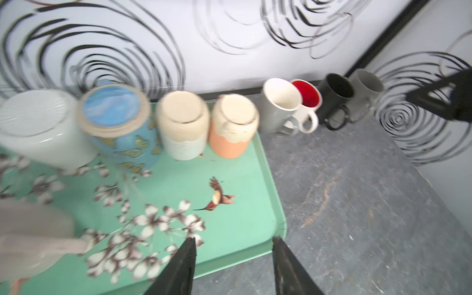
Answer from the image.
The green tray at column 242, row 224 right of the gripper? Reply YES or NO.
Answer:
YES
Robot self-check: advance 0.09 m in gripper direction; still short of the green tray at column 242, row 224? Reply YES or NO.
Answer:
YES
